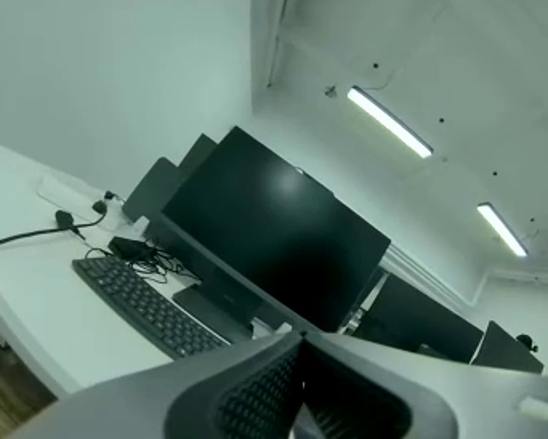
What's the depth of the surface at (x=420, y=135) in this frame, in meters? Leave out the unit. 2.90
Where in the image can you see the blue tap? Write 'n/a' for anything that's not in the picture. n/a
depth of the keyboard
Answer in meters. Leave out the unit. Write 'n/a' for anything that's not in the picture. 0.38
What is the depth value of the surface at (x=441, y=162), in meters? Leave out the unit. 2.98
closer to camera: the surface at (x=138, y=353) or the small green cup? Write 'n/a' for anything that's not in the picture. n/a
